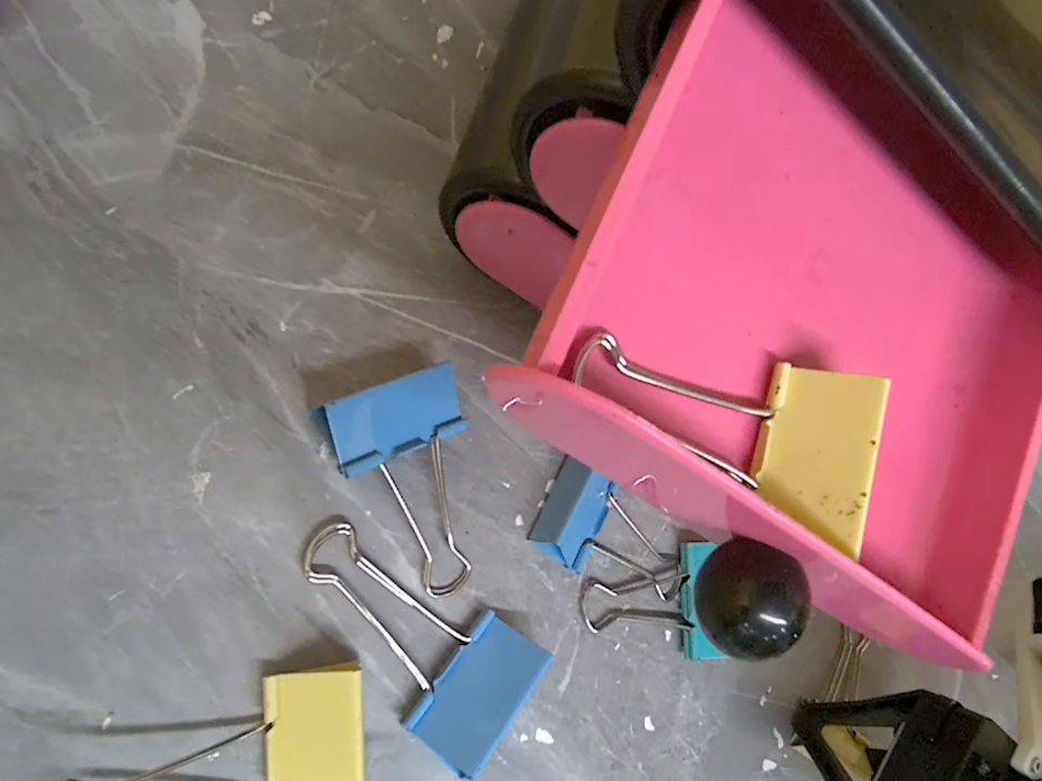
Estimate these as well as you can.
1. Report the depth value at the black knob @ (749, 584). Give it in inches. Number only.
7.4
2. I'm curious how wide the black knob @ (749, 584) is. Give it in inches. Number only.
1.1
